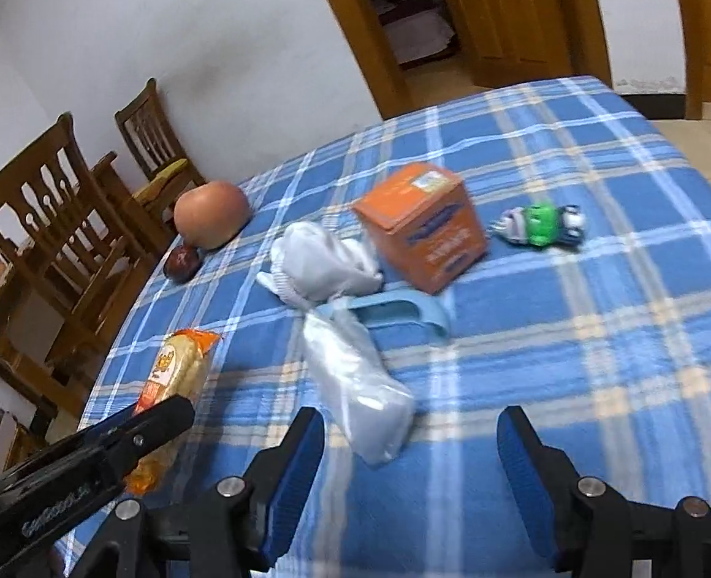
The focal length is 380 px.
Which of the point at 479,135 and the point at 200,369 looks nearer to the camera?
the point at 200,369

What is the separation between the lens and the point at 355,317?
0.190 meters

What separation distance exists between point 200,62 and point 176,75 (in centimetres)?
15.4

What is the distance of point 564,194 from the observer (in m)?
0.199

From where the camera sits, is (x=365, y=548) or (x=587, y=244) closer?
(x=365, y=548)

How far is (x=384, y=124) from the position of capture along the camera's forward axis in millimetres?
401

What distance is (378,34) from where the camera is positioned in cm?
131.7

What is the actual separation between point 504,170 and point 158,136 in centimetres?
194.9

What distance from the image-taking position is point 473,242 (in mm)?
183

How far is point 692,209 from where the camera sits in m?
0.145

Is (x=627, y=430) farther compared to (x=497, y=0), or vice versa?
(x=497, y=0)

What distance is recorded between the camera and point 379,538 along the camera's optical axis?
121 millimetres

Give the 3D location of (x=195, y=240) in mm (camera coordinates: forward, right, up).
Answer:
(351, -161, 50)

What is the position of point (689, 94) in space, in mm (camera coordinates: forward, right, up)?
(930, 1319, 868)

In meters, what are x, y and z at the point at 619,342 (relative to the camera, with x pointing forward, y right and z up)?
(0.127, 0.109, -0.021)

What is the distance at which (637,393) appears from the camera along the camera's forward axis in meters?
0.110

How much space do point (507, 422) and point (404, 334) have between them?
87 millimetres

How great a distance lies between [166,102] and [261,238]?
1796 mm

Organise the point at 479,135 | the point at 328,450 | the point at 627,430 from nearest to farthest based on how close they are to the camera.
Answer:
1. the point at 627,430
2. the point at 328,450
3. the point at 479,135

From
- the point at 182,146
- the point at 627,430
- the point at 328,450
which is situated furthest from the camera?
the point at 182,146

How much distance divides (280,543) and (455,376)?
0.107 meters

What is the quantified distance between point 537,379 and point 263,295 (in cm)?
19.5

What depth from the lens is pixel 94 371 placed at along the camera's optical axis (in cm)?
90.6
